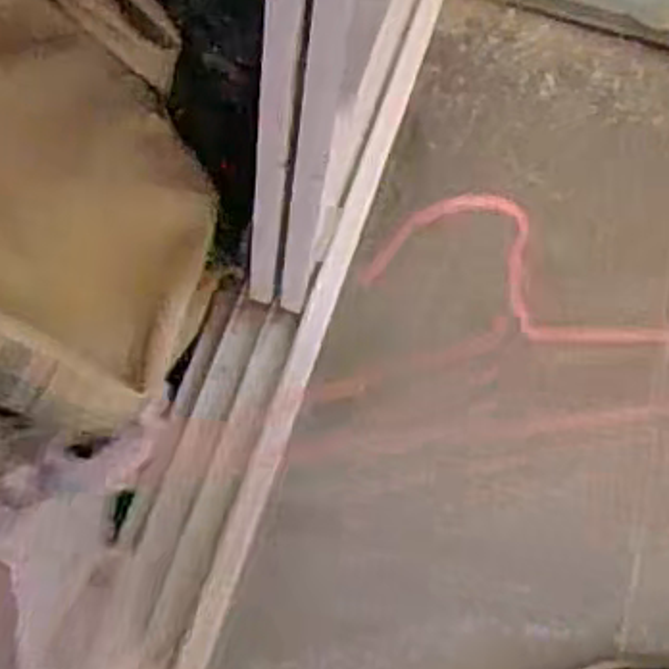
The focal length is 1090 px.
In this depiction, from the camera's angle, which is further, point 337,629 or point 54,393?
point 337,629

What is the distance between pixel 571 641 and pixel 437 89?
2.149 ft

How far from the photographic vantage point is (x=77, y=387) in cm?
59.8

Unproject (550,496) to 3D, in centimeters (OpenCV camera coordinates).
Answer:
(22.6, 16.7, 117.6)

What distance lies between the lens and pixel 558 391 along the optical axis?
119.1 cm

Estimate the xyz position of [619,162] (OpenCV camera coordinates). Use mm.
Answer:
(357, -216, 1353)

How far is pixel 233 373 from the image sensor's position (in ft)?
2.26

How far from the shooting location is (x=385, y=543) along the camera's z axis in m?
1.15

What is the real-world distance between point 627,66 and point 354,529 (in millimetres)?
658

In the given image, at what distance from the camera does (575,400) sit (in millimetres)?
1180

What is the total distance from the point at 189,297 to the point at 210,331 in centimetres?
2.5

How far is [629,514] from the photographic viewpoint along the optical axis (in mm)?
1169

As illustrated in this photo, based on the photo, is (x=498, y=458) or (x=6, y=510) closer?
(x=6, y=510)

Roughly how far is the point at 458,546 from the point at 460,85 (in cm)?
56.2

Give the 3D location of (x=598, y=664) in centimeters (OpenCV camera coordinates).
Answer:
(25.6, 31.5, 110.9)

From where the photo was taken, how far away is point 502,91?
4.417 ft

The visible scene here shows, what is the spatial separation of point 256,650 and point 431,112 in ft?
2.16

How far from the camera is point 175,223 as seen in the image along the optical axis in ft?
2.26

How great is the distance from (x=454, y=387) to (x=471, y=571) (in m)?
0.19

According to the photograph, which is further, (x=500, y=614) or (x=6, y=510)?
(x=500, y=614)

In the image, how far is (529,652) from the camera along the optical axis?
113.4cm
